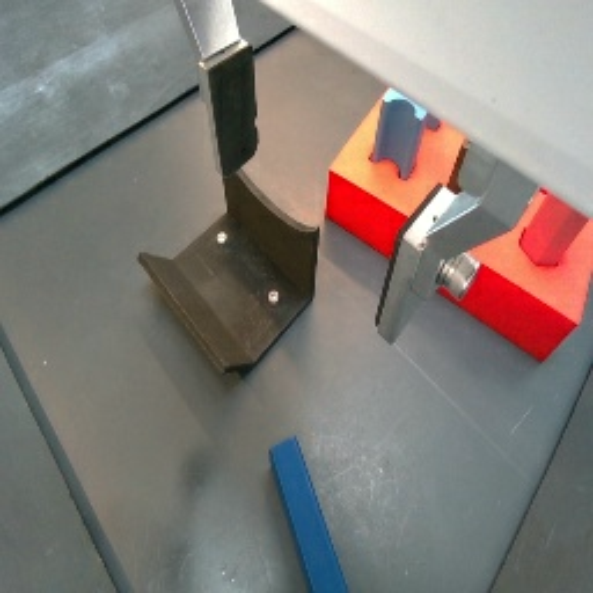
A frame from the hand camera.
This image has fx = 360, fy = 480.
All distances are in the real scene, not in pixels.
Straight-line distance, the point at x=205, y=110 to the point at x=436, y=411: thirty-eight centimetres.
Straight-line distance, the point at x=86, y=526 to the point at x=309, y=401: eighteen centimetres.
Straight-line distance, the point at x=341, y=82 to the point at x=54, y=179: thirty-seven centimetres.
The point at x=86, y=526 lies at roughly twenty-six centimetres from the camera.
